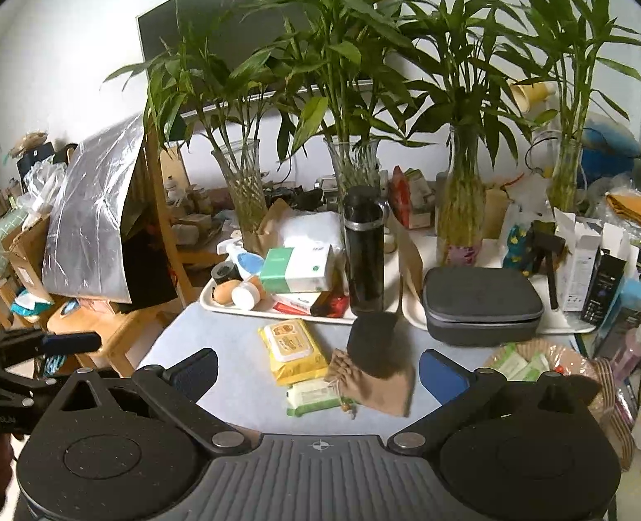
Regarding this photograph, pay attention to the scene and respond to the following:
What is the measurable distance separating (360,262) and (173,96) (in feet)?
1.621

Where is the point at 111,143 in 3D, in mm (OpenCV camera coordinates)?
(-618, -358, 719)

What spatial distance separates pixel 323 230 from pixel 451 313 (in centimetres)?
34.2

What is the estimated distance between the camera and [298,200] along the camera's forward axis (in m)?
0.940

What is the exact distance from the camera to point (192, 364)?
99mm

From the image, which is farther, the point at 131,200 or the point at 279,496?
the point at 131,200

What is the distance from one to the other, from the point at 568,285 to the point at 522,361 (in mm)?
193

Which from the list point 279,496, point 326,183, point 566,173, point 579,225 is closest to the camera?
point 279,496

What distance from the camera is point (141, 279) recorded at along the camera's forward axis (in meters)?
0.747

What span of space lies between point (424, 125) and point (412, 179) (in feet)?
1.423

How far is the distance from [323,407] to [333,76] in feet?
1.708

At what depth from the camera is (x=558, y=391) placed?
6.3 cm

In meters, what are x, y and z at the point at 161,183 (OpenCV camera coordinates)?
(-0.464, -0.231, 0.802)

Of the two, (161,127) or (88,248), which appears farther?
(88,248)

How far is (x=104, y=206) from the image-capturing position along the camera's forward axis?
2.176 ft

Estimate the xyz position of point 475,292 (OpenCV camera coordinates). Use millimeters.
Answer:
(257, 51, 467)

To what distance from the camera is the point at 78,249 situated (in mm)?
687

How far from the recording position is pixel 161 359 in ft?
1.768

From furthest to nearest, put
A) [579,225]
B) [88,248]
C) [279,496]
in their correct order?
[88,248]
[579,225]
[279,496]

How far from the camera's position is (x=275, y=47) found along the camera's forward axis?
448 millimetres

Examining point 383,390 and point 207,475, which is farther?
point 383,390

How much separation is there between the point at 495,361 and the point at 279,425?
13.65 inches

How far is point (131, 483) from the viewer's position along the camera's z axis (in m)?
0.036
